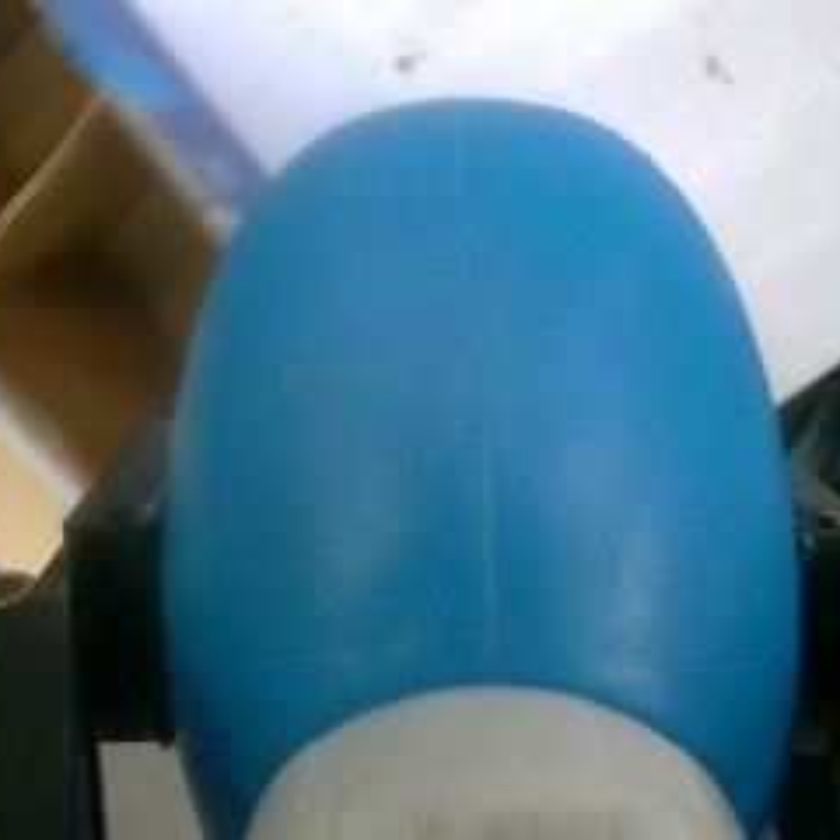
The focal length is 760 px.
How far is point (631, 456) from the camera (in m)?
0.066
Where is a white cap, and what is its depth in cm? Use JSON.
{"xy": [467, 761], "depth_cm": 5.6}
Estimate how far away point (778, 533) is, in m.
0.070
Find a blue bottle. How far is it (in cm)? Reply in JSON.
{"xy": [477, 509], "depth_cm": 6.5}
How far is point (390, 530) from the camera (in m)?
0.066
